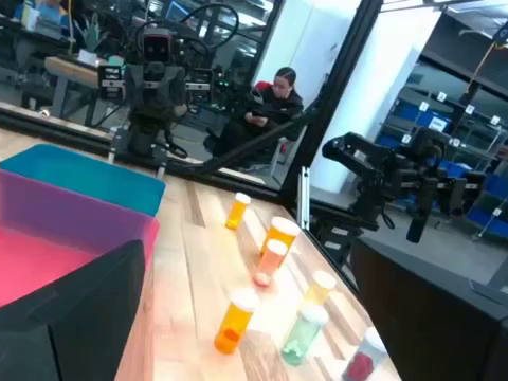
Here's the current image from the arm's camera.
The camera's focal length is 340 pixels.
- lateral gap from the gripper to the small bottle at pixel <313, 316> (inches): right 3.3
- tool tip to the small bottle at pixel <313, 316> along axis (inches): 6.8
- the small bottle at pixel <313, 316> offset above or below gripper aim (wrist camera) (inches): down 6.6
- the white cap at pixel <246, 300> vertical alignment error from the gripper axis, hand camera (inches): down 5.6
- the white cap at pixel <246, 300> forward offset from the jaw tips along the gripper's pointing direction (inches): 6.5
